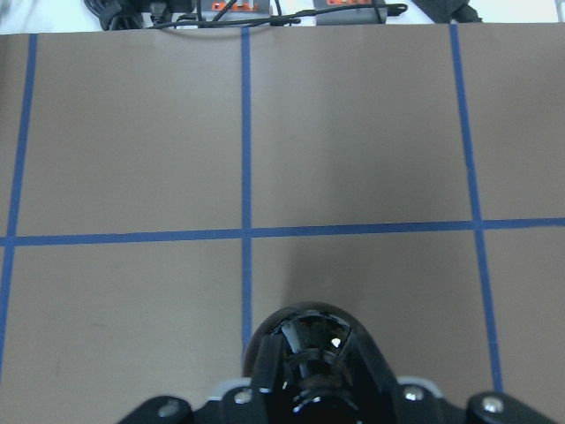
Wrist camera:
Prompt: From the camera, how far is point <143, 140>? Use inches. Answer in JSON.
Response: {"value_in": 17.4}

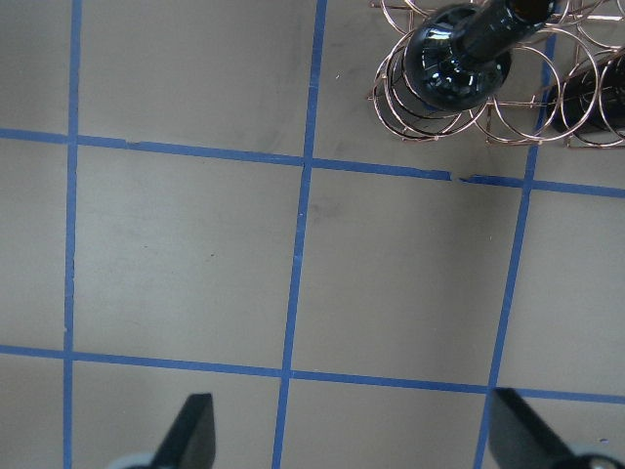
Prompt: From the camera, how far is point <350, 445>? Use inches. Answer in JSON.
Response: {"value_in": 20.9}

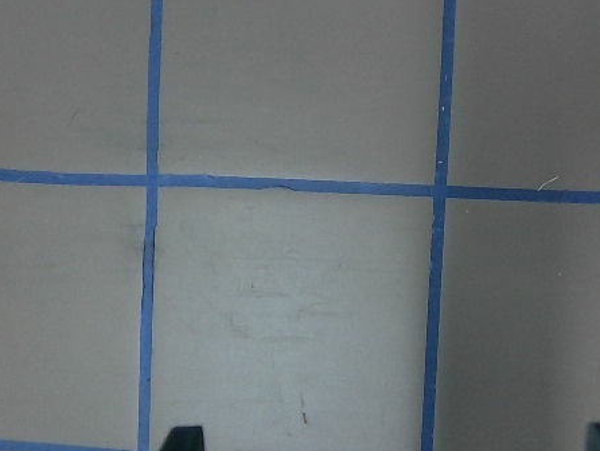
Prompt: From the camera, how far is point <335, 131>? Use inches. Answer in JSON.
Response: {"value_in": 20.1}

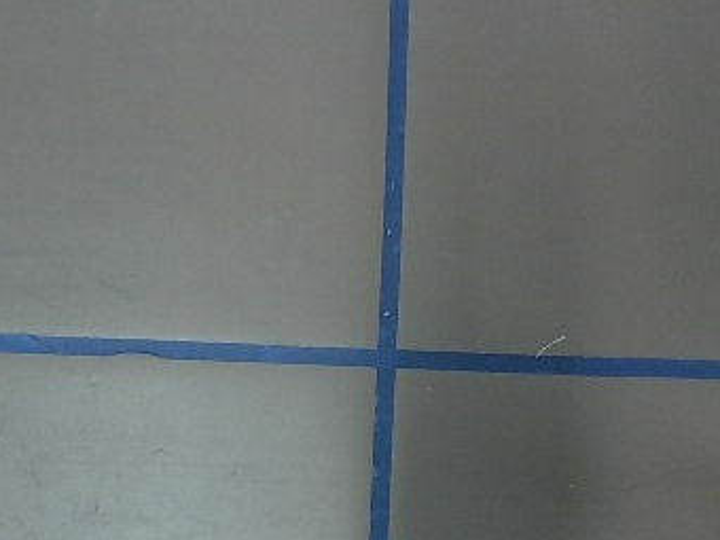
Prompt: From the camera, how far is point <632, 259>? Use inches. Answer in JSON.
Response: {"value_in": 20.8}

